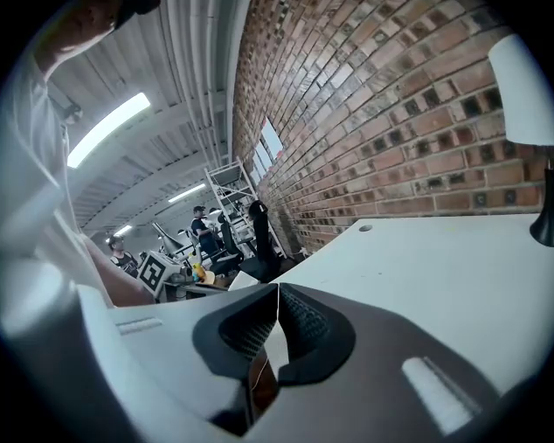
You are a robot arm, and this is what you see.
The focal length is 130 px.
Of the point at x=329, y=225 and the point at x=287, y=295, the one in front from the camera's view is the point at x=287, y=295.
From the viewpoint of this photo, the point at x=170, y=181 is 2.78 metres away.
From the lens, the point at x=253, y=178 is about 1.99 metres away.
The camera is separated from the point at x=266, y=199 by 1.93 metres.
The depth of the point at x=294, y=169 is 0.92 metres.
